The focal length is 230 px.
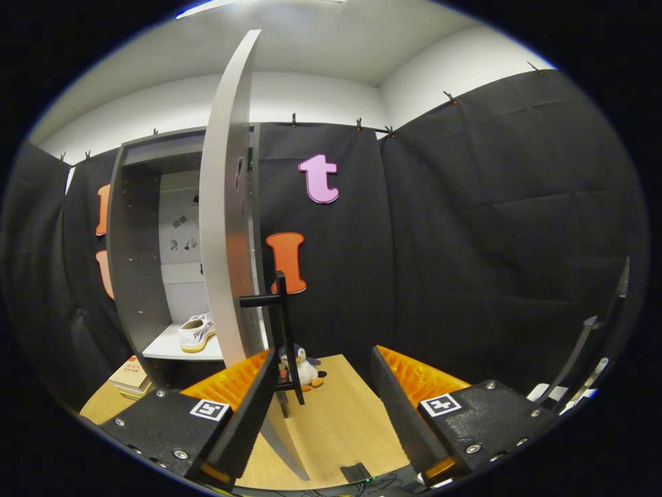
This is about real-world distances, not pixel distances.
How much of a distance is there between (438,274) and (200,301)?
1.042m

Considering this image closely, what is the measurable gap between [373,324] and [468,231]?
0.755 meters

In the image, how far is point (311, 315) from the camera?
43.34 inches

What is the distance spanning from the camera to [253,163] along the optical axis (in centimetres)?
46.2

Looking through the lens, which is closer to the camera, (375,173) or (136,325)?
(136,325)

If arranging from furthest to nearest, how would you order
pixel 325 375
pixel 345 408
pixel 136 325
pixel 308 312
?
pixel 308 312 > pixel 325 375 > pixel 345 408 > pixel 136 325

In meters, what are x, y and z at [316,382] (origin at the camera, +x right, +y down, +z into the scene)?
(-0.047, 0.556, 0.684)

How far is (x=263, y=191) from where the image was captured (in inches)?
41.93

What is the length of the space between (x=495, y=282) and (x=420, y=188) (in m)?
0.654

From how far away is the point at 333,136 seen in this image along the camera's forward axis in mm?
1183

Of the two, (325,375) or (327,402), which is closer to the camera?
(327,402)

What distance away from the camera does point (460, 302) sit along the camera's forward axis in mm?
900

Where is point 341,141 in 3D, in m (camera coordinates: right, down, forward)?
(0.068, -0.728, 1.201)

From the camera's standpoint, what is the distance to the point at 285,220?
1087 mm

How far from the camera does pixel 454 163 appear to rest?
87.1 centimetres

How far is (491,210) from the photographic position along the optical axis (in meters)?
0.753

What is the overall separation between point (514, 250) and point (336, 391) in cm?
89.3

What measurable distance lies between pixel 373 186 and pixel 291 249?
60.8 cm

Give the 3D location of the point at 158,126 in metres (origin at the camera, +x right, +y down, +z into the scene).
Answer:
(-0.992, -0.839, 0.830)

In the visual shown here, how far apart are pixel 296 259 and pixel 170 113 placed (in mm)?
1308

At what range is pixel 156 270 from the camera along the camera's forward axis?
59.4cm

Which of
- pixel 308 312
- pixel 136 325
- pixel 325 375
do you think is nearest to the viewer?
pixel 136 325

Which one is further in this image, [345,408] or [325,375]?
[325,375]
